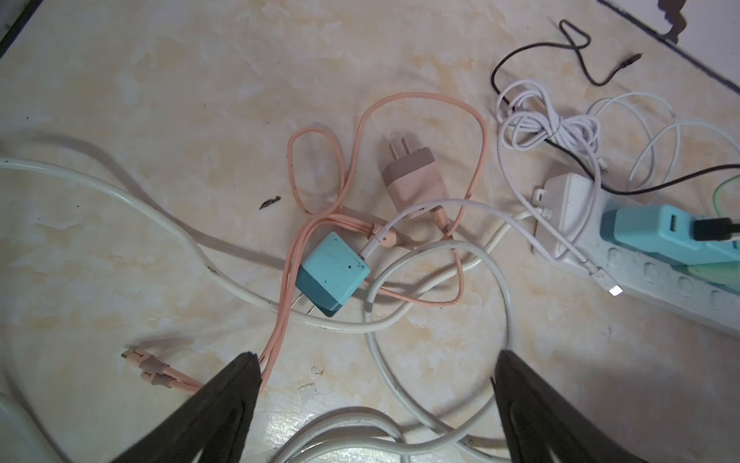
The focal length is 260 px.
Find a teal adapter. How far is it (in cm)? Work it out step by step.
Position in the image: (332, 272)
Edge pixels: (308, 298), (353, 251)
Size in pixels = √((353 − 308)² + (298 − 251)²) = 65 px
Actual size ≈ 4.5 cm
Depth = focal length × actual size ÷ size in pixels = 260 × 4.5 ÷ 65 = 18.0 cm
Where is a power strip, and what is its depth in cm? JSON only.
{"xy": [648, 280], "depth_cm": 23.8}
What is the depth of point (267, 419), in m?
0.190
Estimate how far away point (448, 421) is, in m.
0.217
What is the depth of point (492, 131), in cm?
26.1
